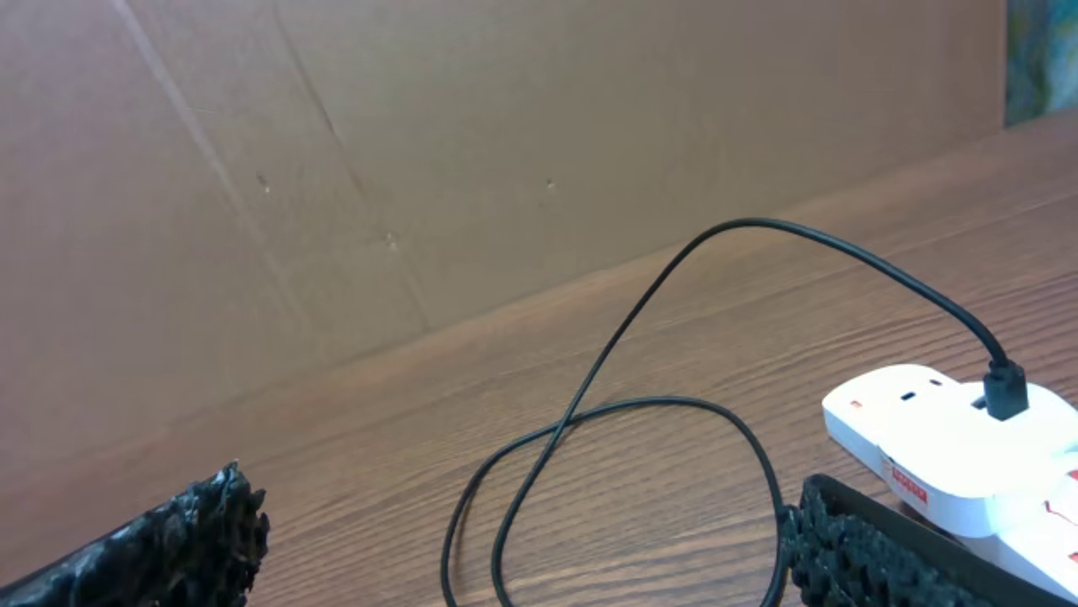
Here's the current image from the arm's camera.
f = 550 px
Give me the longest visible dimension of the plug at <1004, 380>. 24 millimeters
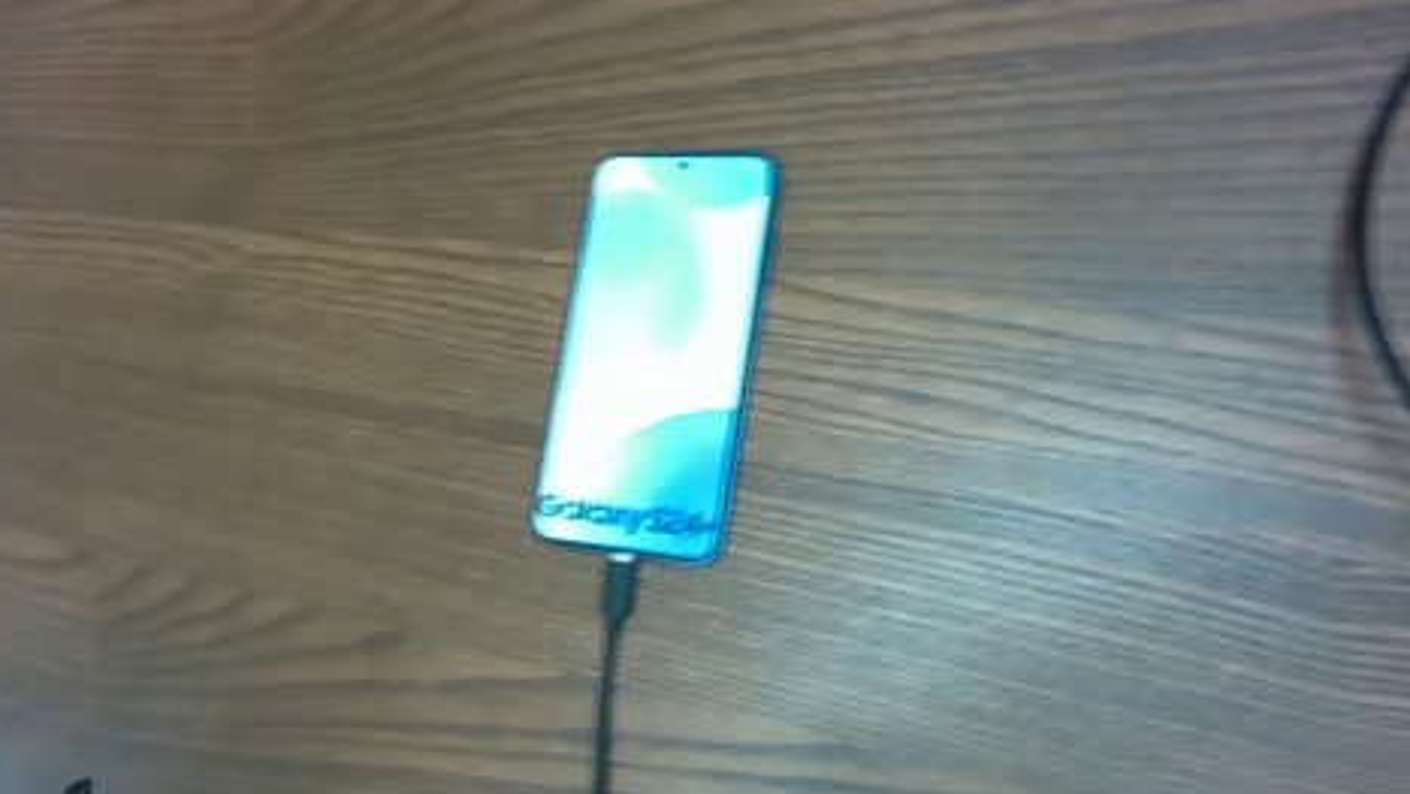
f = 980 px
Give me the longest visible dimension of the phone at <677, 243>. 158 millimeters
